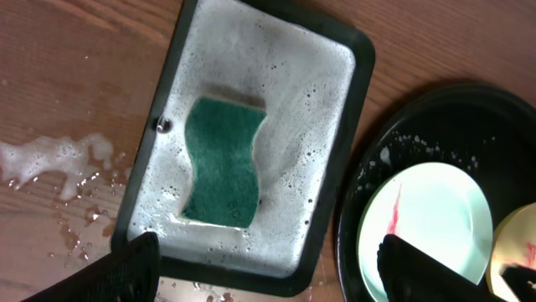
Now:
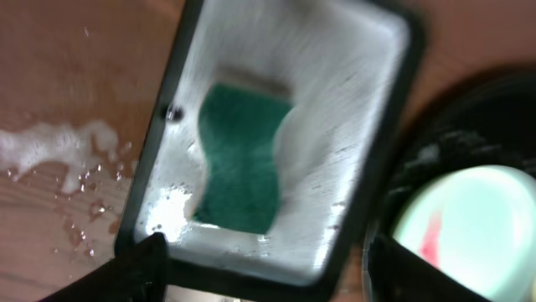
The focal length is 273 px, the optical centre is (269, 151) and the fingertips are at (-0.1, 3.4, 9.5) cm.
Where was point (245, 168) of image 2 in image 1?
[226, 169]
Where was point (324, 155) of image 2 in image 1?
[295, 158]
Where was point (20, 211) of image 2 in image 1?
[19, 218]
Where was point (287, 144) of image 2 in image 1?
[263, 149]
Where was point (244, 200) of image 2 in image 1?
[226, 197]
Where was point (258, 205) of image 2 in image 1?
[239, 201]
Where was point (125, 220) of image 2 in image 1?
[119, 221]
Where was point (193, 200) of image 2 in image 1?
[181, 202]
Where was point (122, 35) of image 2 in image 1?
[118, 60]
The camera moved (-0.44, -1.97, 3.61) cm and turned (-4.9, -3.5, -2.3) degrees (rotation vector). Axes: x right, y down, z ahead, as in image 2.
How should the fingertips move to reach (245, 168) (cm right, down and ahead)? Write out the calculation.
Same point in image 1: (226, 169)
Lens distortion: small
Without the rotation = (226, 169) rotated by (4.9, 3.5, 2.3) degrees = (243, 144)
Shift in y = 144 - 168 = -24 px
Pixels from centre = 144 - 151 = -7 px
Depth = (focal length · move down - pixels from centre · move ahead) / shift = (273 · (-1.97) - (-7) · 3.61) / (-24) = (-537.81 - (-25.27)) / (-24) = -512.54 / (-24) = 21.4 cm
Right of the camera = (x - centre x) · depth / focal length = (245 - 269) · 21.4 / 273 = -1.9 cm
Down from the camera = (y - centre y) · depth / focal length = (168 - 151) · 21.4 / 273 = 1.3 cm
Offset = (right, down, depth) - fingertips = (-1.9, 1.3, 21.4) - (-0.1, 3.4, 9.5) = (-1.8, -2.1, 11.9) cm
Between the fingers? no
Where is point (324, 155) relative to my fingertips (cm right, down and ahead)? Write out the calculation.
Same point in image 1: (295, 158)
Lens distortion: small
Without the rotation = (295, 158) rotated by (4.9, 3.5, 2.3) degrees = (312, 136)
Shift in y = 136 - 155 = -19 px
Pixels from centre = 136 - 151 = -15 px
Depth = (focal length · move down - pixels from centre · move ahead) / shift = (273 · (-1.97) - (-15) · 3.61) / (-19) = (-537.81 - (-54.15)) / (-19) = -483.66 / (-19) = 25.5 cm
Right of the camera = (x - centre x) · depth / focal length = (324 - 269) · 25.5 / 273 = 5.1 cm
Down from the camera = (y - centre y) · depth / focal length = (155 - 151) · 25.5 / 273 = 0.4 cm
Offset = (right, down, depth) - fingertips = (5.1, 0.4, 25.5) - (-0.1, 3.4, 9.5) = (5.2, -3.0, 16.0) cm
Between the fingers? no
